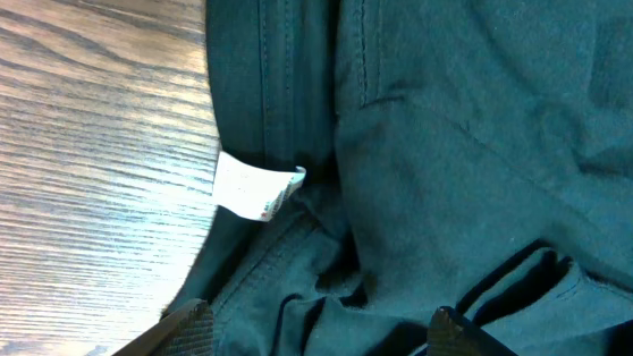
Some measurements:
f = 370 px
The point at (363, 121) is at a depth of 13.7 cm.
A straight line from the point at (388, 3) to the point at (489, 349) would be 10.7 cm long.
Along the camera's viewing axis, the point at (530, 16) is 12.7 cm out.
